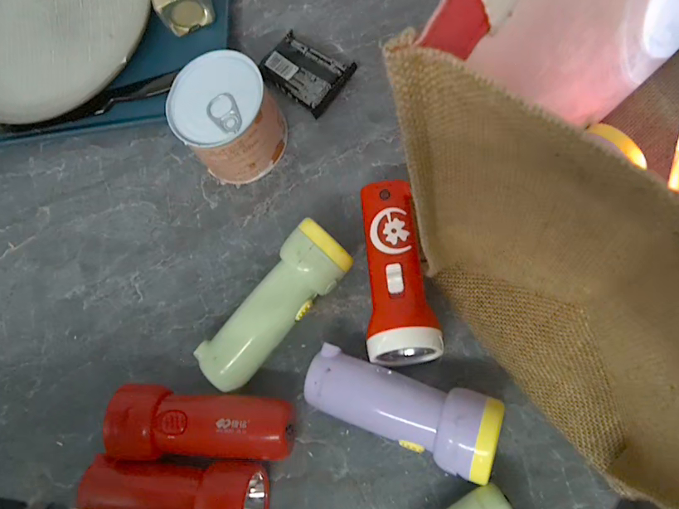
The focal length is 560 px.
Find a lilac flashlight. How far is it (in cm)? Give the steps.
Position in the image: (370, 396)
Opposite edges: (305, 380), (497, 444)
Apparent size = √((497 - 305)² + (444 - 380)²) = 202 px
Actual size ≈ 11.9 cm
Depth = focal length · actual size / apparent size = 560 · 11.9 / 202 = 33.0 cm
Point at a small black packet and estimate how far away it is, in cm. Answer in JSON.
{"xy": [303, 72], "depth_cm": 45.5}
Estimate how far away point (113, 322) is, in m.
0.430
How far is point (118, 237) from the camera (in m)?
0.454
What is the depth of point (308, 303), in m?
0.376
